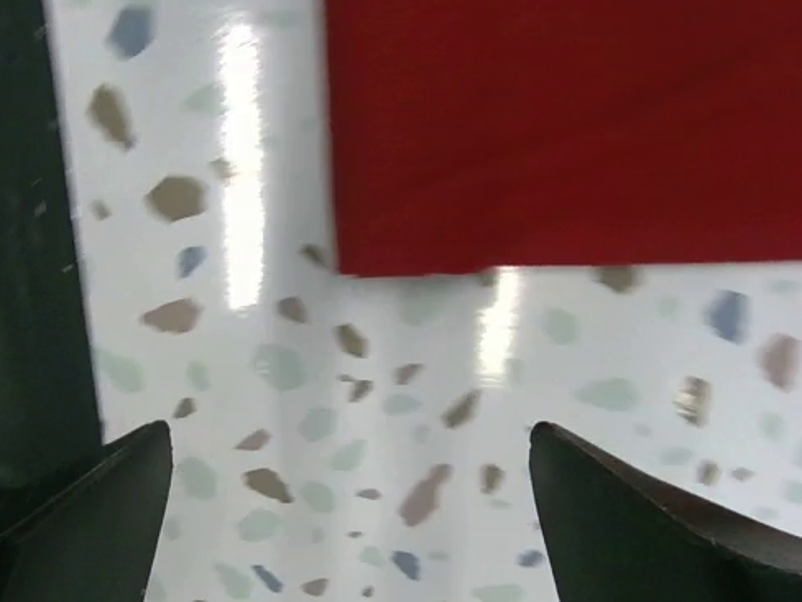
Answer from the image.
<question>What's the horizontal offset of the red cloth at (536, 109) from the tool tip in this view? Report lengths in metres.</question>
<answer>Around 0.055 metres to the right.</answer>
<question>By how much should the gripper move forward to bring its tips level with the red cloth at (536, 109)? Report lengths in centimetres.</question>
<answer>9.7 centimetres forward.</answer>
